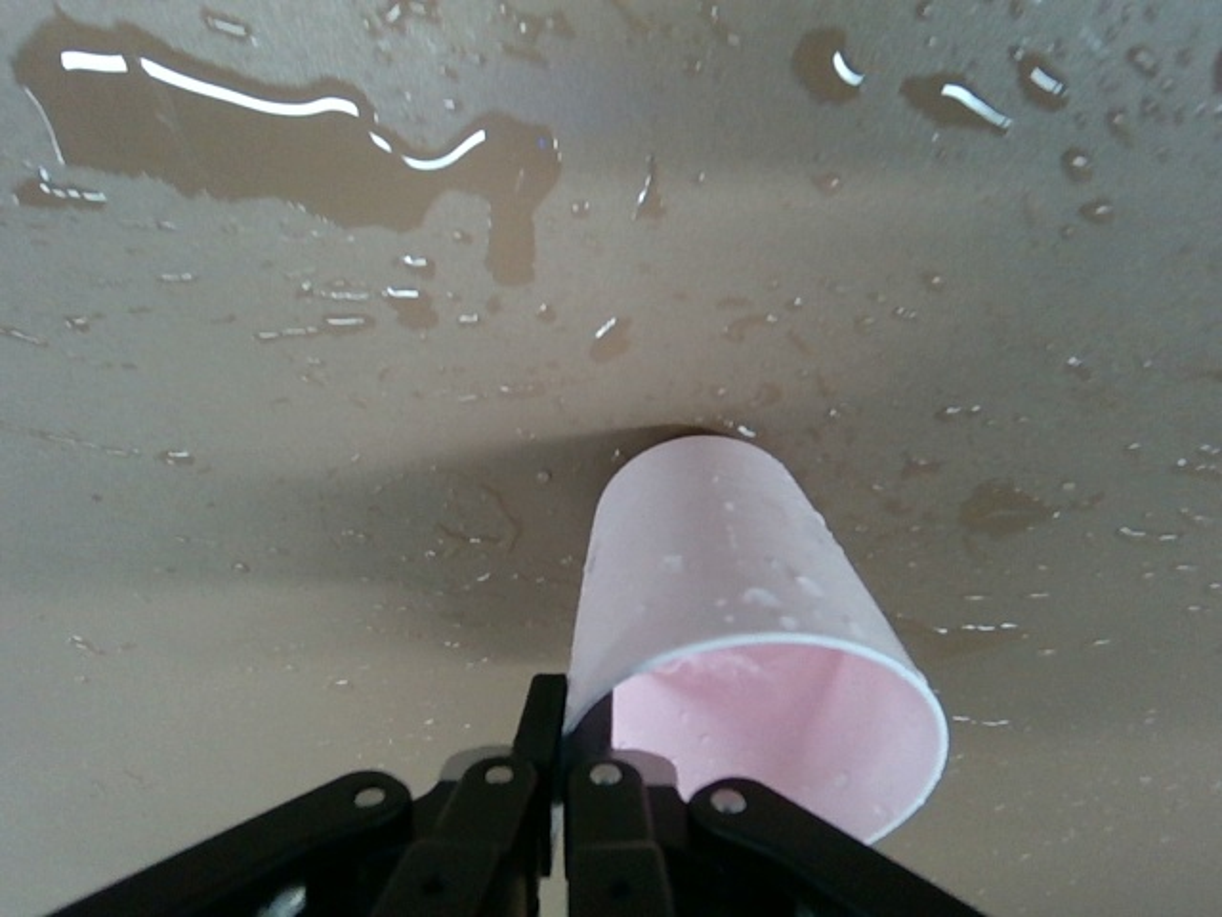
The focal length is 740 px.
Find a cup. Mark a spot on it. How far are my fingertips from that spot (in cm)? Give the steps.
Where the fingertips would meet: pixel (570, 746), depth ≈ 16.4 cm
Cup: pixel (736, 635), depth ≈ 11.5 cm
Forward = object depth - fingertip depth = 11.5 - 16.4 = -4.9 cm
Right of the fingertips ≈ 2.9 cm
Down from the fingertips ≈ -3.6 cm
Straight-line distance = √(forward² + right² + down²) = √((-4.9)² + 2.9² + (-3.6)²) = 6.7 cm
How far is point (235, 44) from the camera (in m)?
0.16
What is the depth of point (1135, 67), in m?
0.16
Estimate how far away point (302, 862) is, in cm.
9.6
